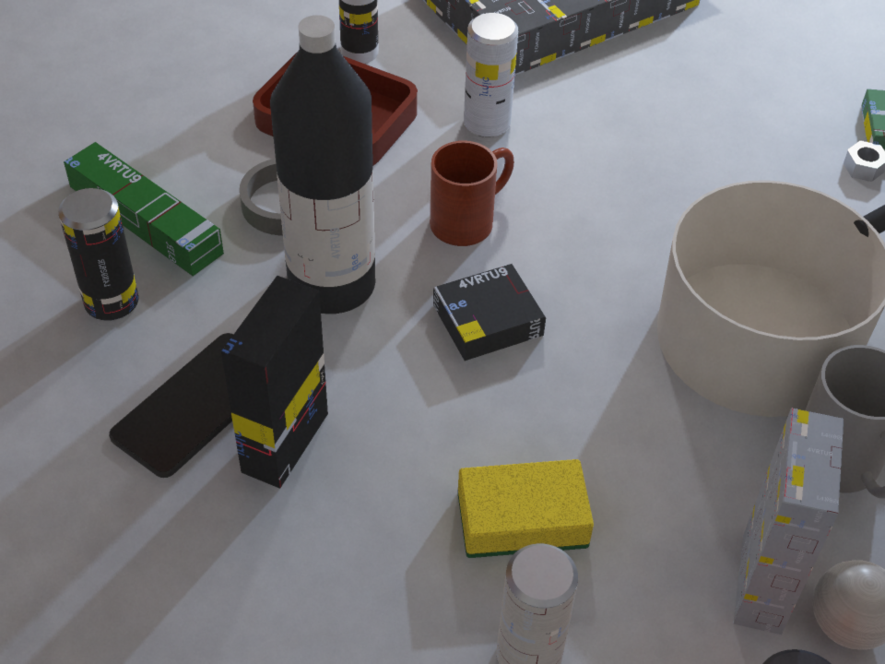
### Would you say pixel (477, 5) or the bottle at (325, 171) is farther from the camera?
Pixel (477, 5).

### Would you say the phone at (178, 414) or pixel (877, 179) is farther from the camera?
Pixel (877, 179).

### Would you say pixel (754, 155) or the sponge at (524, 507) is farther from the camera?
Pixel (754, 155).

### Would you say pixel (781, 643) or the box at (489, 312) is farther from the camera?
The box at (489, 312).

